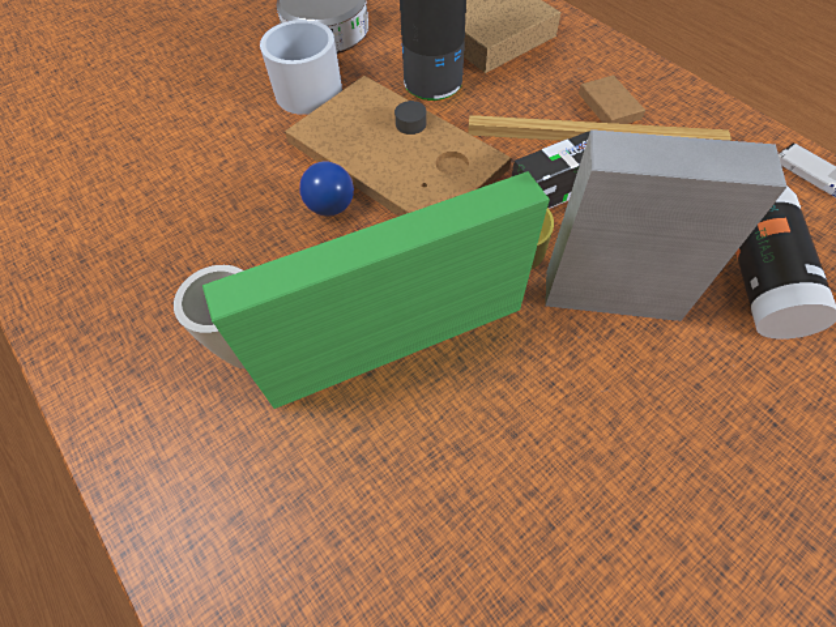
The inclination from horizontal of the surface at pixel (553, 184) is 90 deg.
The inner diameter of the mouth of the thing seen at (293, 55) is 5 cm.
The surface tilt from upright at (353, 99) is 90 deg.
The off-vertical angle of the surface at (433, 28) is 0 deg.
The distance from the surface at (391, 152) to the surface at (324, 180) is 8 cm.
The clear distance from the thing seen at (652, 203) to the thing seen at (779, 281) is 4 cm.
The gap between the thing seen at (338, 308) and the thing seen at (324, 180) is 10 cm.
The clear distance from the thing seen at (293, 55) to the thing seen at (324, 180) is 9 cm.
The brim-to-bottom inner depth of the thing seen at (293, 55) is 5 cm.
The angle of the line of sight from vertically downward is 31 deg.
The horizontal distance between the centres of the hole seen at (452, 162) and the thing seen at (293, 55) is 17 cm.
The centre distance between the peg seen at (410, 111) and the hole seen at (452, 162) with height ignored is 6 cm.
